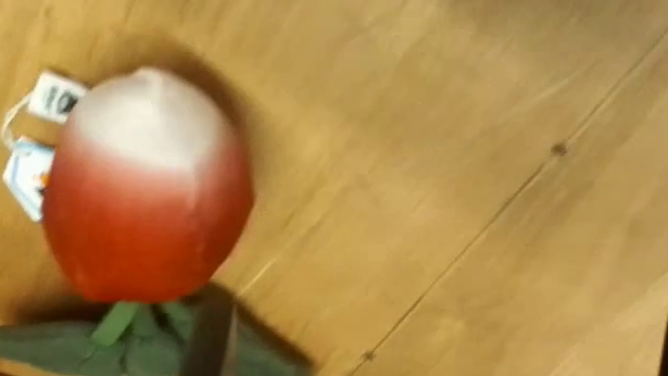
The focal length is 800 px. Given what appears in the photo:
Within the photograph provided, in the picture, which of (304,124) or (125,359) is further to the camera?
(125,359)

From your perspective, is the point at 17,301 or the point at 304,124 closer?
the point at 304,124

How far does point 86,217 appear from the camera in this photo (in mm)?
260

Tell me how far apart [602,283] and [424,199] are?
0.299 ft

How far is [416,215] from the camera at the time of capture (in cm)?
33.6

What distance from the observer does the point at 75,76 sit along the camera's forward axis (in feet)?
0.997

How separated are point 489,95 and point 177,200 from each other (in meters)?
0.125

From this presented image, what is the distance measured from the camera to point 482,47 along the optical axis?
293 mm

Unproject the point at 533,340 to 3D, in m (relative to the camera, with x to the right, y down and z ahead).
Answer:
(0.093, 0.072, 0.374)

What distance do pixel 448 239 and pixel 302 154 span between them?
74mm

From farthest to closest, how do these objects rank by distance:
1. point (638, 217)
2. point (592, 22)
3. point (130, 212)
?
point (638, 217) > point (592, 22) > point (130, 212)

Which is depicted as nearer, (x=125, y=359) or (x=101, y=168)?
(x=101, y=168)

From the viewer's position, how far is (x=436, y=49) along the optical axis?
294 millimetres

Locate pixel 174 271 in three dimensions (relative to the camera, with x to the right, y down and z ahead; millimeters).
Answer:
(-54, 28, 267)

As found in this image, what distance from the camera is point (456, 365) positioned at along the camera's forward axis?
0.385 m

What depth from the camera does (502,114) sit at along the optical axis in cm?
30.8

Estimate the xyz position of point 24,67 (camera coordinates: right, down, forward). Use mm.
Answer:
(-119, -46, 303)

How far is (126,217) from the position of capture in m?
0.257

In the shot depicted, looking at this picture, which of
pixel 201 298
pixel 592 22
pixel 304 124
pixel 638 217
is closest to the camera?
pixel 592 22

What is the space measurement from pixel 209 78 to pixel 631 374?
0.244 metres

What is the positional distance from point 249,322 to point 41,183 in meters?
0.114

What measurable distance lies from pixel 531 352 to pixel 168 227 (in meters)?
0.201

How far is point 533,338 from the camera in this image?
0.373 meters
